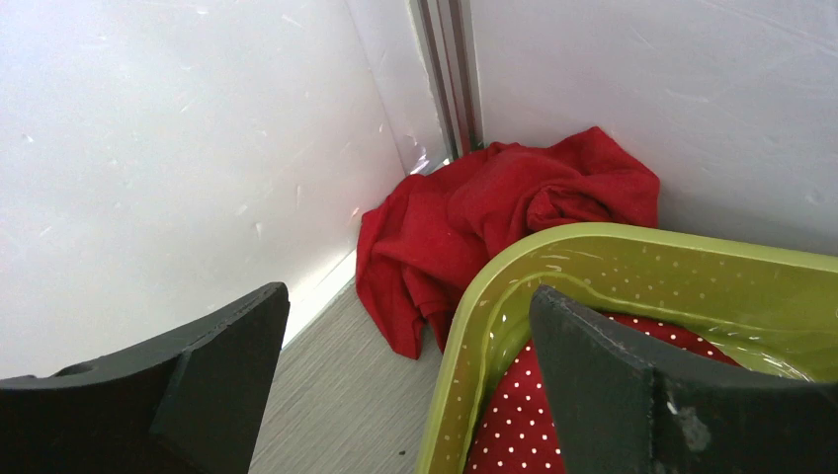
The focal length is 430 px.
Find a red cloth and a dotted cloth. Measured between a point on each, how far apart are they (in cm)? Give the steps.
Red cloth: pixel (516, 190), depth ~ 30.1 cm
Dotted cloth: pixel (516, 443), depth ~ 28.7 cm
Gap across the image ~ 17.3 cm
Depth gap = 30.1 - 28.7 = 1.4 cm
Distance = sqrt(gap across the image**2 + depth gap**2) = sqrt(17.3**2 + 1.4**2) = 17.4 cm
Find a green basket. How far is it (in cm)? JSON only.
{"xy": [749, 293], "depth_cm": 24.0}
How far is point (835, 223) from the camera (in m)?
0.22
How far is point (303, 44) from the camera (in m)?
0.26
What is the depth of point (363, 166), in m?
0.38
